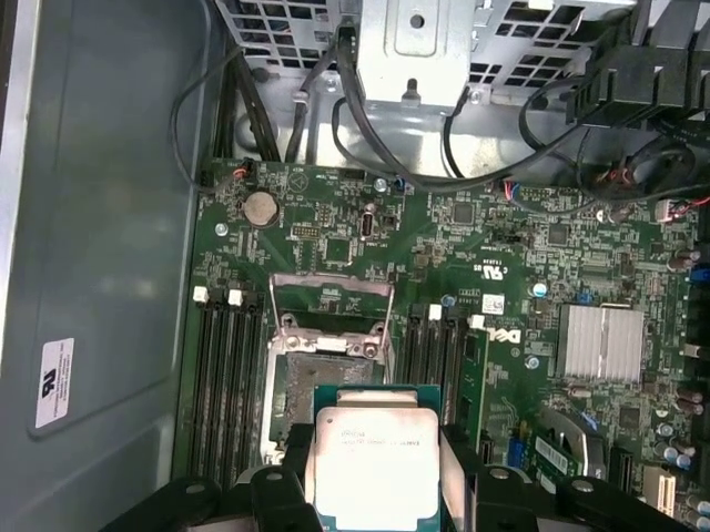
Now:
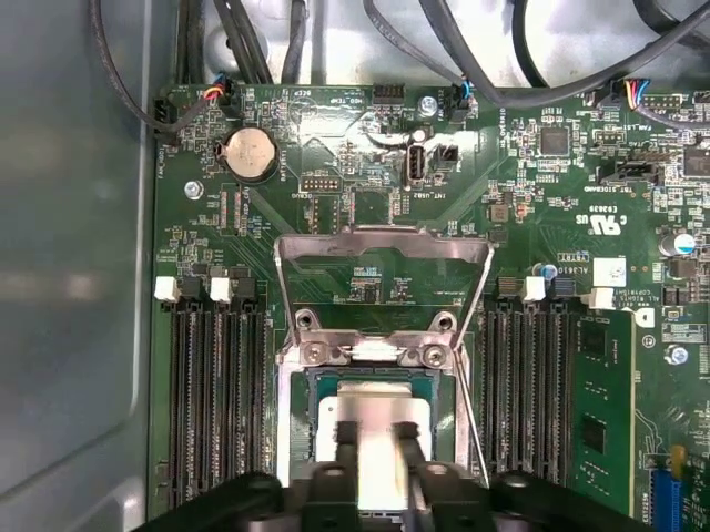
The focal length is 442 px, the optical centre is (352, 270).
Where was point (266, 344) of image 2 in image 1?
[262, 334]
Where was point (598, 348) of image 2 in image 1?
[472, 353]
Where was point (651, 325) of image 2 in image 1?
[518, 341]
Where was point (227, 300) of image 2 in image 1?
[239, 304]
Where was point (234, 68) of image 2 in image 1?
[254, 144]
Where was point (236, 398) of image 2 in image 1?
[239, 369]
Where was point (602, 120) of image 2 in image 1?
[497, 202]
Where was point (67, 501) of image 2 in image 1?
[136, 418]
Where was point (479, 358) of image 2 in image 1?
[402, 354]
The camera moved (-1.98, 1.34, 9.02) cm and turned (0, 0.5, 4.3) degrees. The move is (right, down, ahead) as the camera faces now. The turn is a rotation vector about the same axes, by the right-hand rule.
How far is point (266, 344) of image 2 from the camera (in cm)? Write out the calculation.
Same point in image 1: (262, 334)
Lens distortion: small
With the camera's turn undone = (262, 334) rotated by (0, -0.5, -4.3) degrees = (263, 341)
Disparity in x = 263 − 266 = -3 px, too small to triangulate
Estimated depth ≈ 17.5 cm
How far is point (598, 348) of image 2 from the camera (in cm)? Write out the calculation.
Same point in image 1: (472, 353)
Lens distortion: small
With the camera's turn undone = (472, 353) rotated by (0, -0.5, -4.3) degrees = (474, 344)
Disparity in x = 474 − 598 = -124 px
Pixels from centre = 474 − 352 = 122 px
Depth = (focal length × move right − pixels from centre × move ahead) ÷ disparity = (442 × (-1.98) − 122 × 9.02) ÷ (-124) = (-875.16 − 1100.44) ÷ (-124) = -1975.6 ÷ (-124) = 15.9 cm
